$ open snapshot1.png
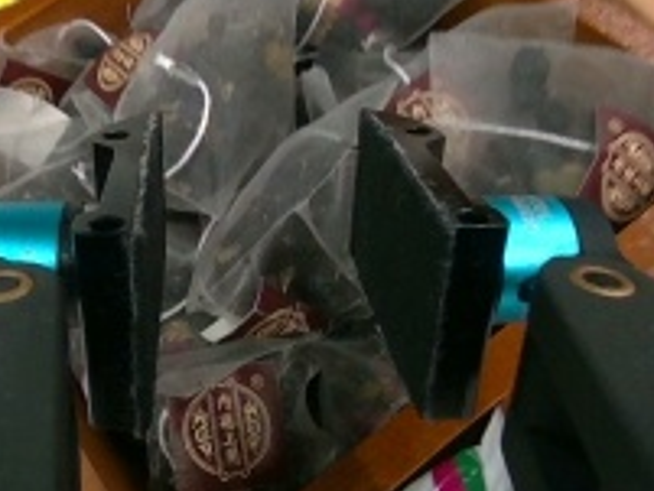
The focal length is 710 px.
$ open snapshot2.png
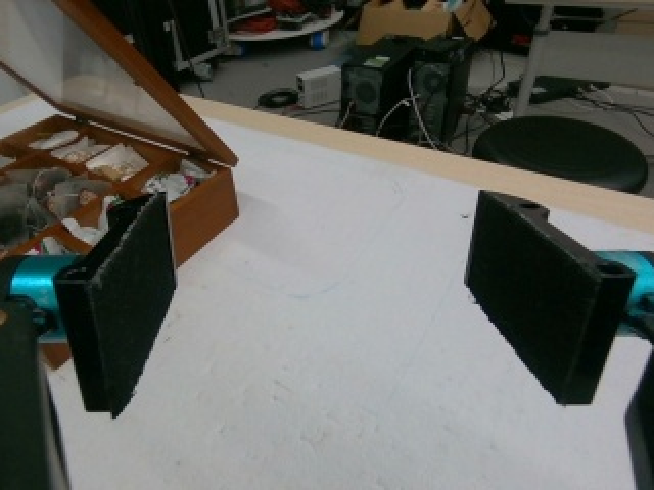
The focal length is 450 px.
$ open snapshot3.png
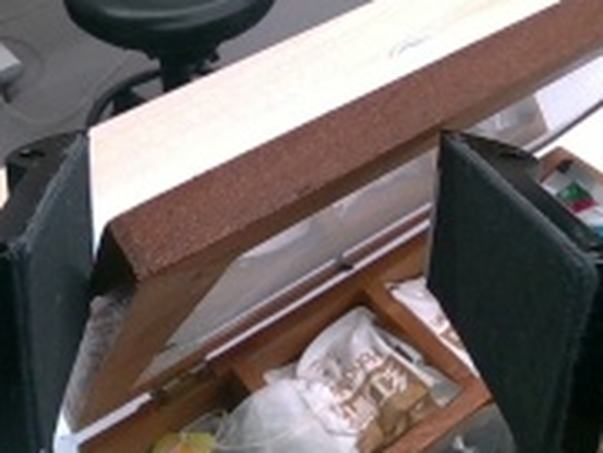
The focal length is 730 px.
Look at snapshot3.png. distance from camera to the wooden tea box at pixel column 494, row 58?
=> about 14.0 centimetres
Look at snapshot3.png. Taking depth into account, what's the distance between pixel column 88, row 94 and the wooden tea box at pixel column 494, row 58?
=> about 147.8 centimetres
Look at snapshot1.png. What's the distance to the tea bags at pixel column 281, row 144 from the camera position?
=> about 13.1 centimetres
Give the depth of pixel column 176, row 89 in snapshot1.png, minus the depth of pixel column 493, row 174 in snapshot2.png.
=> -33.1 centimetres
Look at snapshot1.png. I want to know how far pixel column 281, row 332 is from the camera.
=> about 12.0 centimetres
